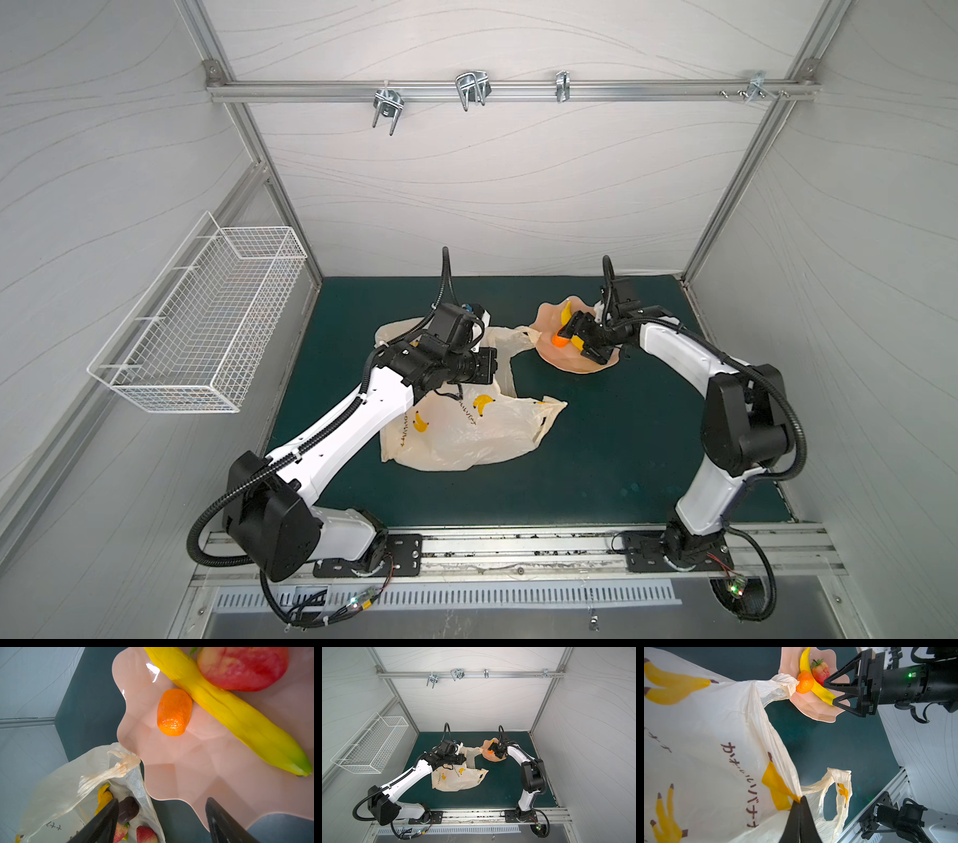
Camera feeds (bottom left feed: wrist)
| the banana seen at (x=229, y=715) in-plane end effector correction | 8 cm to the right, 6 cm up |
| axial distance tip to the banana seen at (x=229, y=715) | 6 cm |
